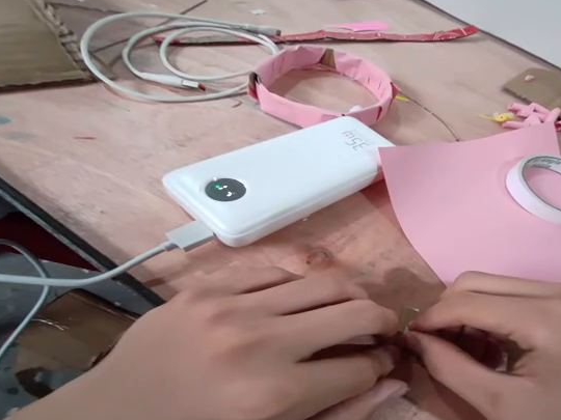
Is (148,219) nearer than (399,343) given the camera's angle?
No

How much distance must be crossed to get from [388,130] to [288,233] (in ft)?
0.527

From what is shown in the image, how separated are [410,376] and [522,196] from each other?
0.204m

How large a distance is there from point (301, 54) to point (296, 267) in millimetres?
260

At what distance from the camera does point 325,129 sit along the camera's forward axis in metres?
0.238

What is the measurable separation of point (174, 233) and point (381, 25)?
422mm

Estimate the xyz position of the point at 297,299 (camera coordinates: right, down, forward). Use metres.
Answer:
(0.007, 0.050, 0.136)

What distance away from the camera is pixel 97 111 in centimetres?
28.2

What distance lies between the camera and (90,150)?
257 millimetres

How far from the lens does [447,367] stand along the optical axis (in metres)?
0.126

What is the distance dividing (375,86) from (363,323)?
11.45 inches

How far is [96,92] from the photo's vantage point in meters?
0.295

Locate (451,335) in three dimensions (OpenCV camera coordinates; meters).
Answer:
(0.091, 0.090, 0.154)

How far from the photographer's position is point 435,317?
14.1 centimetres

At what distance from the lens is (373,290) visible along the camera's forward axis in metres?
0.189

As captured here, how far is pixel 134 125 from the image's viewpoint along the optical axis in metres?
0.274

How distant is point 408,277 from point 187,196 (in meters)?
0.144

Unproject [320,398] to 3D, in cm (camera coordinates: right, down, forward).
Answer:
(1.3, 8.7, 10.6)

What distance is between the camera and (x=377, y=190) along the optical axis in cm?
24.0
